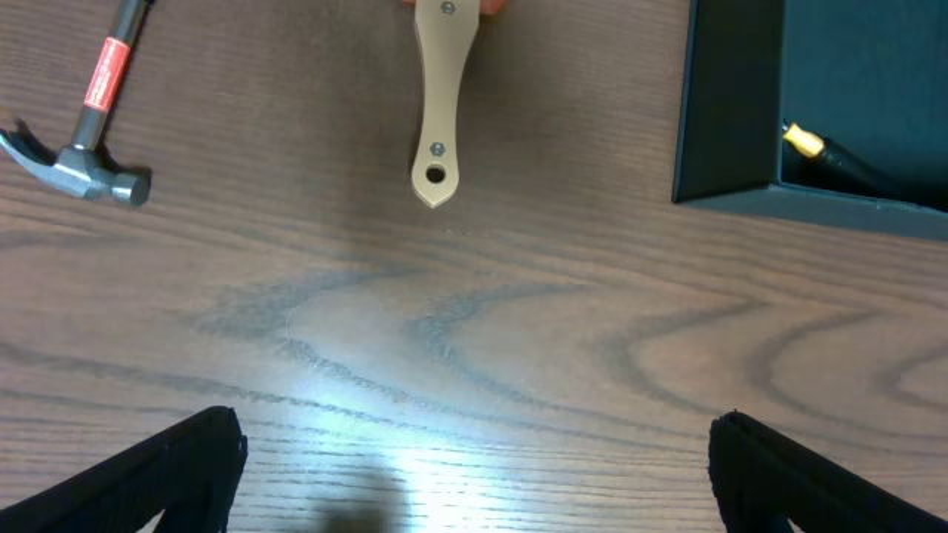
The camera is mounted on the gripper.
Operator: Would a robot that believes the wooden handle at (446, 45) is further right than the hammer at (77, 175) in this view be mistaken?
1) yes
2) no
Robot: 2) no
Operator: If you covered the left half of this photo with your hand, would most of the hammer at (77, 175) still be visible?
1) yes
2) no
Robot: 2) no
